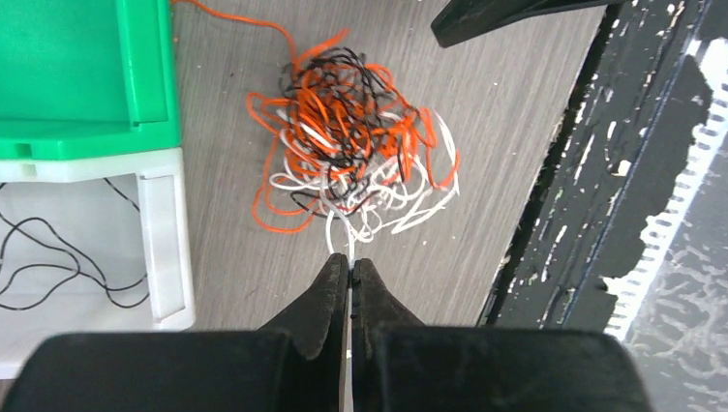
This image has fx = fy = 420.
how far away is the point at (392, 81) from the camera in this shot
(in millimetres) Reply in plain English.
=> From where the picture was taken, the point at (392, 81) is about 284 mm away.
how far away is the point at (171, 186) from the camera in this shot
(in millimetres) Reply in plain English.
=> From where the picture was taken, the point at (171, 186) is about 245 mm away.
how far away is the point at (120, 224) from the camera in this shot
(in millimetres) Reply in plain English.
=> From where the picture was taken, the point at (120, 224) is about 279 mm away.
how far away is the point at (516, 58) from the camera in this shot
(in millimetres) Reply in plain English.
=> From where the picture was taken, the point at (516, 58) is about 292 mm away.
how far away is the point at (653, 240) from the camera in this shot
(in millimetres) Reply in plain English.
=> From where the picture was taken, the point at (653, 240) is about 350 mm away.
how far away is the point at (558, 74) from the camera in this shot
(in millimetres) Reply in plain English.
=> From where the picture was taken, the point at (558, 74) is about 301 mm away.
